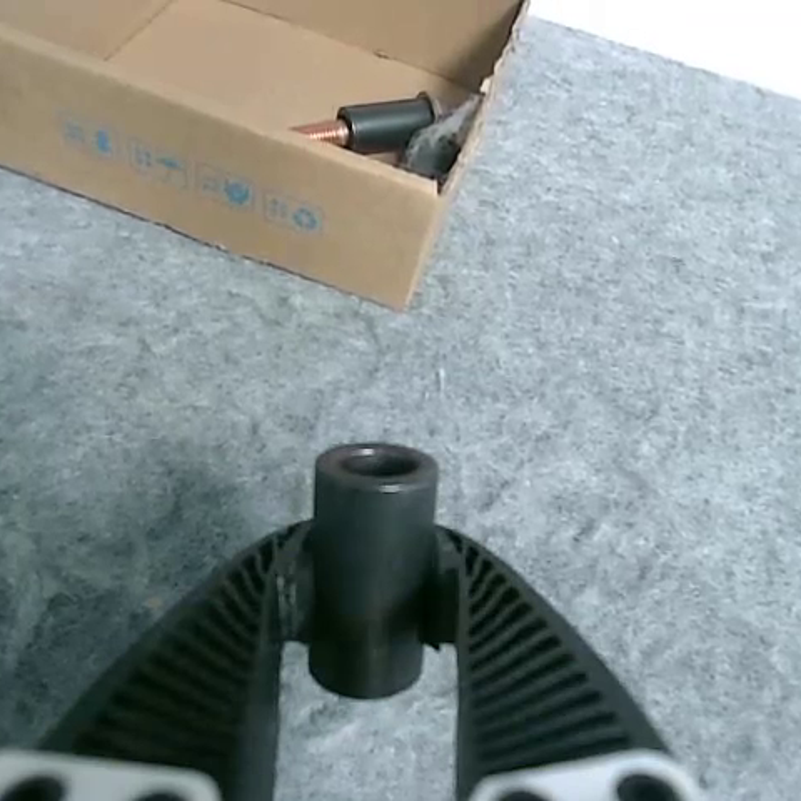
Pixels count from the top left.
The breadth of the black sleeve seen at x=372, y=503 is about 1.8 cm.
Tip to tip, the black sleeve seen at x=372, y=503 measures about 4.0 cm.
